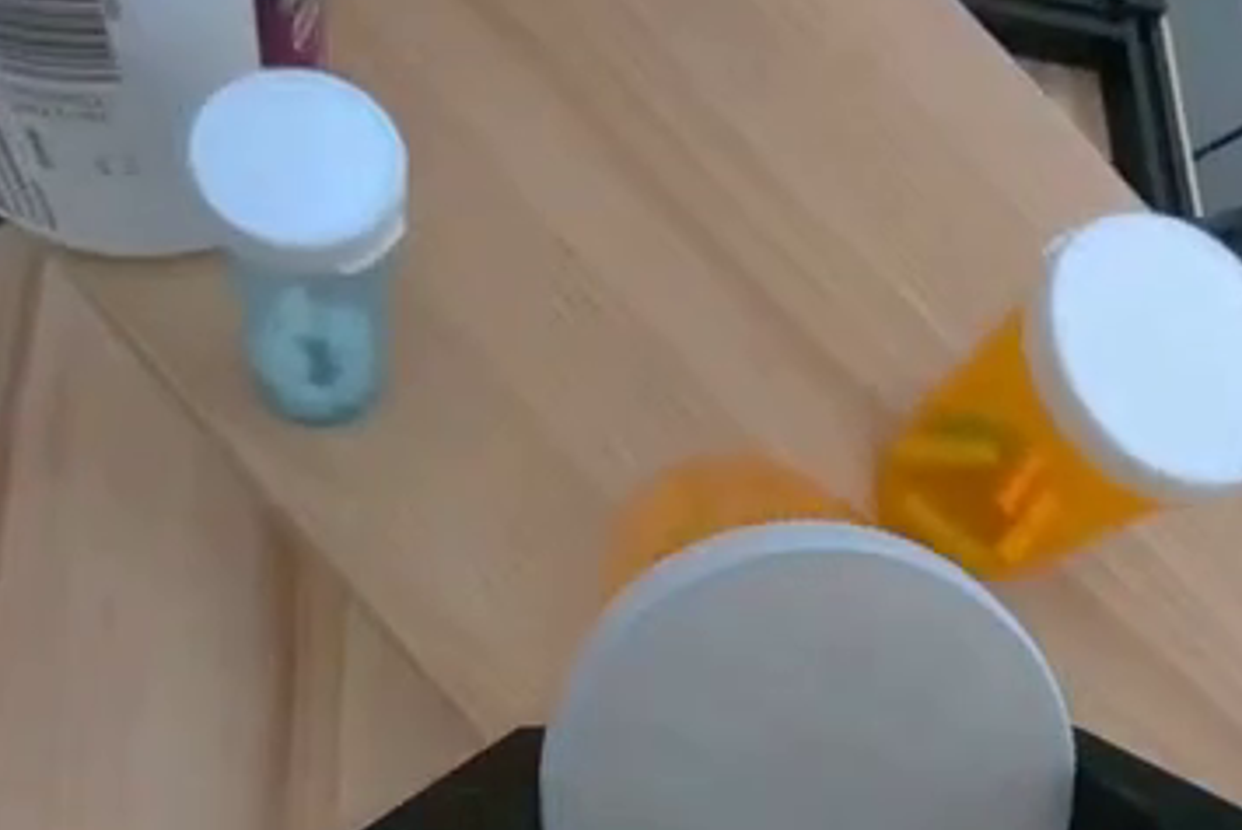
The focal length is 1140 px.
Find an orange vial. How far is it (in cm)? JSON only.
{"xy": [1117, 411], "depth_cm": 15.8}
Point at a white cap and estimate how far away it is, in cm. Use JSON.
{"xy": [295, 141], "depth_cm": 14.3}
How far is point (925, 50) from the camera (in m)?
0.258
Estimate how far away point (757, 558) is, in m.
0.084
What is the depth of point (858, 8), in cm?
25.7
